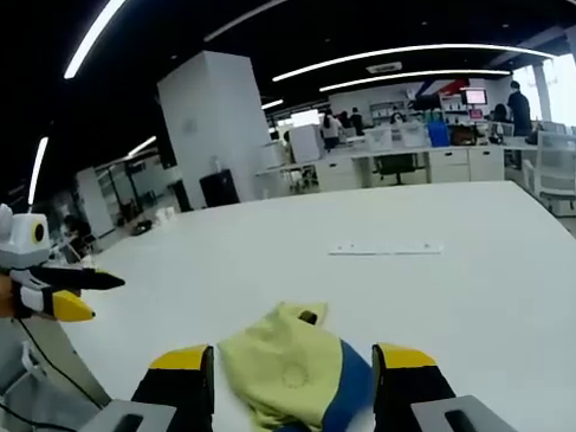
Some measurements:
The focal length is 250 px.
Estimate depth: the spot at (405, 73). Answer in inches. approx. 210.5 inches
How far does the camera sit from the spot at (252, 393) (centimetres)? approx. 25.3 centimetres
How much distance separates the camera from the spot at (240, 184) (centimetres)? approx. 311.8 centimetres
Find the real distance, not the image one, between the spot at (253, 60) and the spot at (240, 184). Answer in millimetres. approx. 2445 millimetres
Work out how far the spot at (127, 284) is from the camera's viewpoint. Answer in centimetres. approx. 77.2 centimetres
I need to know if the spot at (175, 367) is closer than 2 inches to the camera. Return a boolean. false
